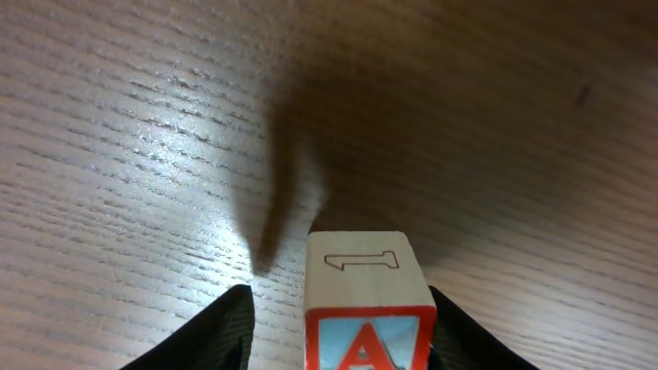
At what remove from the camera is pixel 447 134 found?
88mm

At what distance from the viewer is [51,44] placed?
0.07 meters

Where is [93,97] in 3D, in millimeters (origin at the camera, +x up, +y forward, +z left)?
(21, 80, 57)

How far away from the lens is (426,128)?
87 mm

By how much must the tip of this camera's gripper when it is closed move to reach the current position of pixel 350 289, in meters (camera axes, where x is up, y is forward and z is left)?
(0.009, -0.017, -0.005)

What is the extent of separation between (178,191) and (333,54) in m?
0.06

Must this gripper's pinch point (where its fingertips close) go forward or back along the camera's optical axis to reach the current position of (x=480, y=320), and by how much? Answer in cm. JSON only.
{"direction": "forward", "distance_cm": 2.3}

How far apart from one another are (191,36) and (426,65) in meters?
0.06

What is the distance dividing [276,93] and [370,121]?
0.03 m

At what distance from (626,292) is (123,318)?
17.2 cm

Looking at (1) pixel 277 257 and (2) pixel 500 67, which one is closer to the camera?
(2) pixel 500 67

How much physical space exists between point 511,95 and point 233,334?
0.09 m

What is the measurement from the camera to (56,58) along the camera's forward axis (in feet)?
0.25

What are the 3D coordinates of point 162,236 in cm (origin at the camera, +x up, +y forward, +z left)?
(-1.5, 9.7, 4.9)

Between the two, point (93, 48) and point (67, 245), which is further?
point (67, 245)

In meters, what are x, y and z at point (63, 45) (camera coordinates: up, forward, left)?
(0.031, 0.075, 0.061)

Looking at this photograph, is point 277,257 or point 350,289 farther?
point 277,257

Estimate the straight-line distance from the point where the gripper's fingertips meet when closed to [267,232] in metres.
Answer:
0.03

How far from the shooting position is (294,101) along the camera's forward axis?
0.271 feet

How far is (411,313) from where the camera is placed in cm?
7.4

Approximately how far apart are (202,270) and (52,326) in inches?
2.23

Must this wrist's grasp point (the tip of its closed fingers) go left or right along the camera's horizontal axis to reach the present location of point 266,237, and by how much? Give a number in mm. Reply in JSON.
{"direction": "left", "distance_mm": 18}

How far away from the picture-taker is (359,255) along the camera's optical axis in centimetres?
8.9

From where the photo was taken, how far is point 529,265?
10.8 centimetres

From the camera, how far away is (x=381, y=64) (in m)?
0.08
